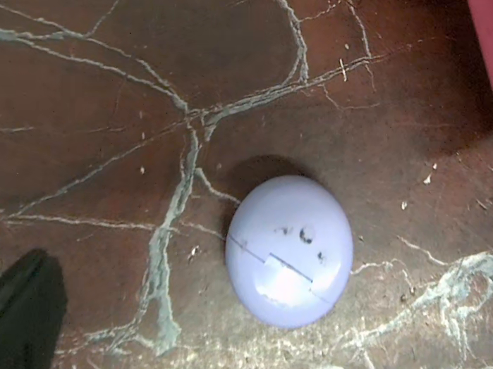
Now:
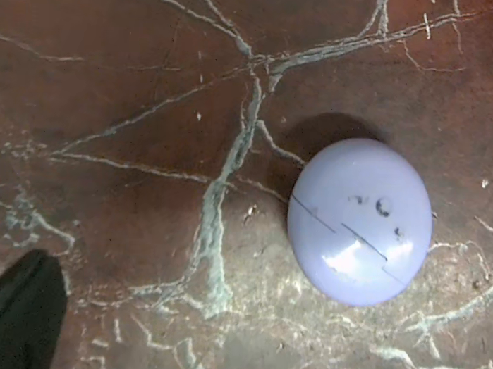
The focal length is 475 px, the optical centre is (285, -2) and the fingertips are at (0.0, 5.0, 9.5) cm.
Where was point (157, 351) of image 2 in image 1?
out of view
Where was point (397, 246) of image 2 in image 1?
[321, 269]
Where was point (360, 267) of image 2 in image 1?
[289, 291]
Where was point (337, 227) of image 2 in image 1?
[266, 257]
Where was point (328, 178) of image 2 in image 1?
[257, 214]
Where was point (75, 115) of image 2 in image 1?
[29, 179]
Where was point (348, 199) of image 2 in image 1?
[274, 231]
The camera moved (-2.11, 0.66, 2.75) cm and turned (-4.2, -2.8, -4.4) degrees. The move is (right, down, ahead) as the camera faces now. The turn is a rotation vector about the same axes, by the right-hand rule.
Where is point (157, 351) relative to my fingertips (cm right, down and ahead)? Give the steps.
In image 1: out of view, so can't triangulate
Depth by eye ≈ 15.7 cm
Right of the camera ≈ -4.3 cm
Down from the camera ≈ 10.9 cm
From the fingertips = (right, down, depth) - fingertips = (-4.3, 10.9, 15.7) - (0.0, 5.0, 9.5) = (-4.3, 5.9, 6.2) cm
Is that point where the fingertips would close? no
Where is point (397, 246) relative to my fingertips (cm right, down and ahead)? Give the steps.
In image 1: (321, 269)
Lens distortion: small
Corrected for the turn = (321, 269) rotated by (4.2, 2.8, 4.4) degrees = (324, 228)
Parallax in x = 324 - 397 = -73 px
Pixels from centre = 324 - 285 = 39 px
Depth = (focal length * move right - pixels from centre * move ahead) / parallax = (475 * (-2.11) - 39 * 2.75) / (-73) = (-1002.25 - 107.25) / (-73) = -1109.5 / (-73) = 15.2 cm
Right of the camera ≈ 3.6 cm
Down from the camera ≈ 7.4 cm
From the fingertips = (right, down, depth) - fingertips = (3.6, 7.4, 15.2) - (0.0, 5.0, 9.5) = (3.6, 2.4, 5.7) cm
Is that point where the fingertips would close? no
